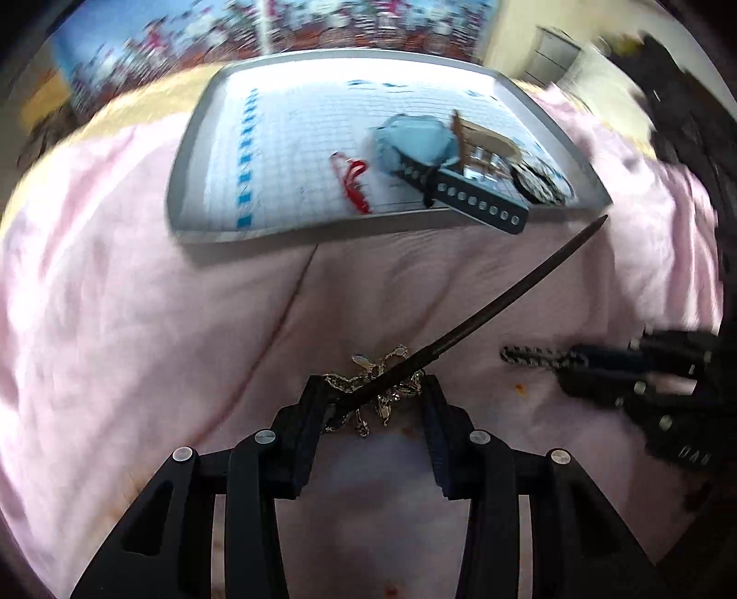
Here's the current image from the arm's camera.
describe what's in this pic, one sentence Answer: Black gripper jaws are around a long dark stick and a gold-toned ornament on pink cloth, with a tray of small accessories behind and another black gripper at the right.
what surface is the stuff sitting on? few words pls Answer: Rumpled pink fabric, looks like a bed
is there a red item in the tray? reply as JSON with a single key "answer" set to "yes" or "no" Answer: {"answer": "yes"}
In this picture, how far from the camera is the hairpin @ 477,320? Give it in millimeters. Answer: 118
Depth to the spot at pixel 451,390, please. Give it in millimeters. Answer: 126
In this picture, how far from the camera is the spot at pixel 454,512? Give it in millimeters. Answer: 106
